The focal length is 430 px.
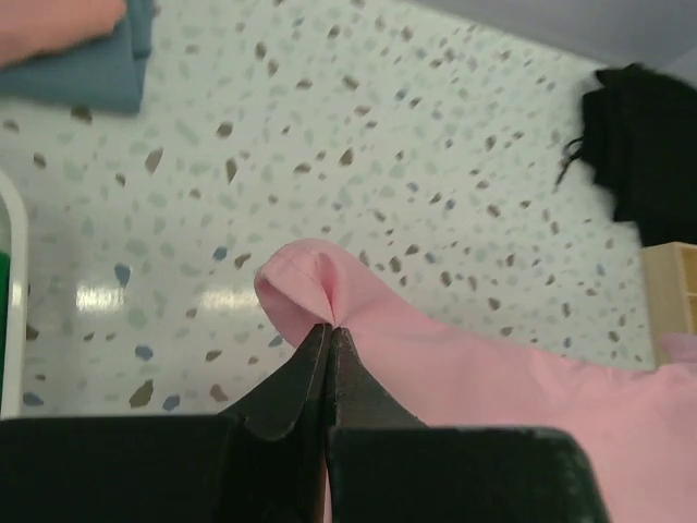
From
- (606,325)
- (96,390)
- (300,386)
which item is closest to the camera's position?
(300,386)

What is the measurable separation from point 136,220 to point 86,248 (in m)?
0.05

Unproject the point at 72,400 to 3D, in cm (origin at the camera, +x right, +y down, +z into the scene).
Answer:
(-23.7, 11.3, 35.1)

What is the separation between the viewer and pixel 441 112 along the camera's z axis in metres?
0.58

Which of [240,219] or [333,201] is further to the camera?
[333,201]

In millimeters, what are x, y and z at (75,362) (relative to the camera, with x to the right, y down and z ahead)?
(-238, 83, 357)

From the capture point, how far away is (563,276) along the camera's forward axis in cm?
60.6

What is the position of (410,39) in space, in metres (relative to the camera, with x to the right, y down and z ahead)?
(0.075, -0.310, 0.580)

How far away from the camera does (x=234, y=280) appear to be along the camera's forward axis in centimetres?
42.3

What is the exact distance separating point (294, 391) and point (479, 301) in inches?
18.95

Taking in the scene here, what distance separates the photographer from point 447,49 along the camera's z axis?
0.60 metres

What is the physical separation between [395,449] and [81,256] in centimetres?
42.2

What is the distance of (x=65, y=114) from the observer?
1.284 ft

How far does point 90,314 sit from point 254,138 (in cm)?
23.6

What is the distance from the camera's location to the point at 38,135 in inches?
14.94

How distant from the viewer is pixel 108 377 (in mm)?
364

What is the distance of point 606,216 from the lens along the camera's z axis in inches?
26.41

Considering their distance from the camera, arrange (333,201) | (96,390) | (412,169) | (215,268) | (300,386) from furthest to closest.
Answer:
(412,169), (333,201), (215,268), (96,390), (300,386)

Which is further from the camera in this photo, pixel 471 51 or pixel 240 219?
pixel 471 51

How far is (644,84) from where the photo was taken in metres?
0.67

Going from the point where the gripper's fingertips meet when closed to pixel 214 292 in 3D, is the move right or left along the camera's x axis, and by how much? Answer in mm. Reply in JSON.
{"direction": "left", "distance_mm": 130}

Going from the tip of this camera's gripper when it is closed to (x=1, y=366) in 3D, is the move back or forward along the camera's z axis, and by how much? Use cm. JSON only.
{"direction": "forward", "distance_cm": 12.9}

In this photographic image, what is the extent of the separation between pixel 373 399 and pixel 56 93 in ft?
1.42

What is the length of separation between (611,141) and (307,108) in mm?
462

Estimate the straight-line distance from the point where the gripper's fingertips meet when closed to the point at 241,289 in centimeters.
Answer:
29.5

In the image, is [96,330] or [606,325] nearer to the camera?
[96,330]

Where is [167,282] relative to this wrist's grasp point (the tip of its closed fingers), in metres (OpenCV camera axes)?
(-0.169, -0.008, 0.250)
